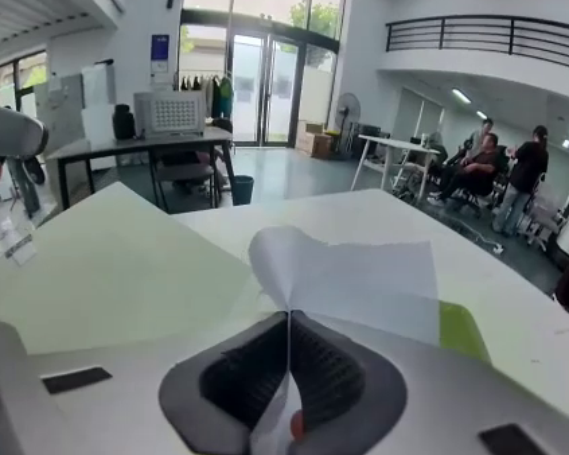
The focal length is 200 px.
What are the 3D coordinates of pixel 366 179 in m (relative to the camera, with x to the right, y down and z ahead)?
(1.603, -0.922, 3.740)

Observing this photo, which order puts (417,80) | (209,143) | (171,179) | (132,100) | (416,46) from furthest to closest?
(417,80)
(416,46)
(132,100)
(171,179)
(209,143)

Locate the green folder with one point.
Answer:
(112, 256)

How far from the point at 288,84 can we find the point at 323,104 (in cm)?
121.6

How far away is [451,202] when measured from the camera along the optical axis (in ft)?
10.840

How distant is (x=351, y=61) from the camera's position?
4.438 meters

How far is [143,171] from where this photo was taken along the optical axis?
10.871ft

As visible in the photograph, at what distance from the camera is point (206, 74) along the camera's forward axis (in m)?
3.645

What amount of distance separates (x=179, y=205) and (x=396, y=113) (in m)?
7.351

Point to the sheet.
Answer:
(355, 275)

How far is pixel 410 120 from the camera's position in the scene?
639.6 cm

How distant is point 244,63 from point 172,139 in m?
4.247

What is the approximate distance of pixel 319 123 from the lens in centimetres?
551.4

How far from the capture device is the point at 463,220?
2.670m

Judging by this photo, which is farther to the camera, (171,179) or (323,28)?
(323,28)

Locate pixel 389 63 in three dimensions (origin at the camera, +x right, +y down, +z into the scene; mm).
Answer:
(3047, -4726, 4471)

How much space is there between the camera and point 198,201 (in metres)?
2.353

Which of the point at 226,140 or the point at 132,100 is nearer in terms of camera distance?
the point at 226,140

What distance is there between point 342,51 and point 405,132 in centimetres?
401.5
